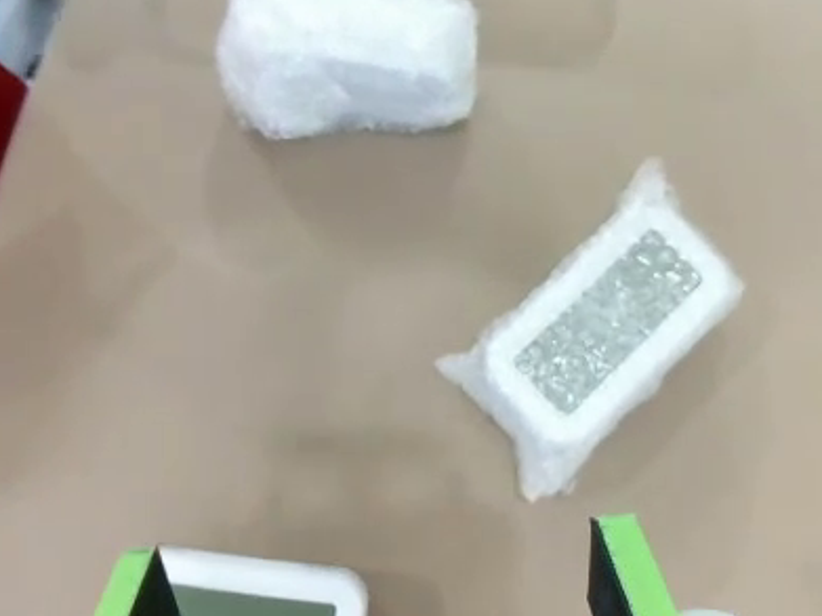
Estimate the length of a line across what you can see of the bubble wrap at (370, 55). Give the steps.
True size ≈ 14.9 cm
Edge pixels: (217, 58), (476, 53)
Size in the image = √((476 − 217)² + (58 − 53)²) = 259 px
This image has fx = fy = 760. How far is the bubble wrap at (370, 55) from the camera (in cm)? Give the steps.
Depth = focal length × true size / size in the image = 760 × 14.9 / 259 = 43.7 cm
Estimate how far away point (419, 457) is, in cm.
42.9
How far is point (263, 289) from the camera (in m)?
0.457
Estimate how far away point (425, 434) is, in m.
0.432
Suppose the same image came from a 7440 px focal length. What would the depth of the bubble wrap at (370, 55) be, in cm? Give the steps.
Depth = focal length × true size / size in the image = 7440 × 14.9 / 259 = 428.0 cm
